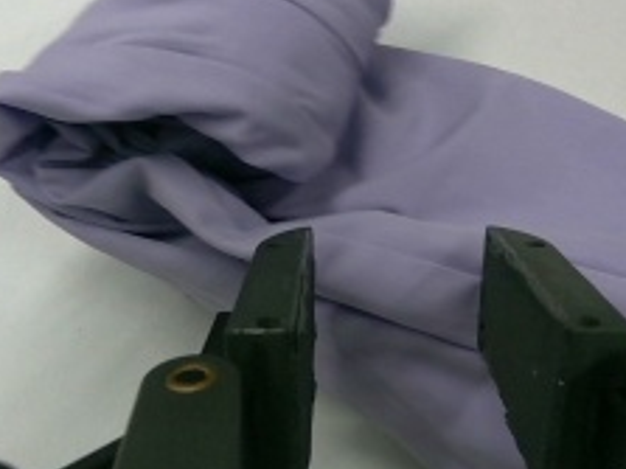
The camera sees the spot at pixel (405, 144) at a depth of 17 cm.
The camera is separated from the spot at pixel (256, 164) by 12 cm.
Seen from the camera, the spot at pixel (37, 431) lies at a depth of 14 cm.
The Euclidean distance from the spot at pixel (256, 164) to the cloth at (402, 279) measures 4 cm.
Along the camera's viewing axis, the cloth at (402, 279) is 14 cm out.
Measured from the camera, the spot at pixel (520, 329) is 8 cm away.
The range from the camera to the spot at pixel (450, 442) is 11 cm.
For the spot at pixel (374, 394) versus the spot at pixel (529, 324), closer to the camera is the spot at pixel (529, 324).
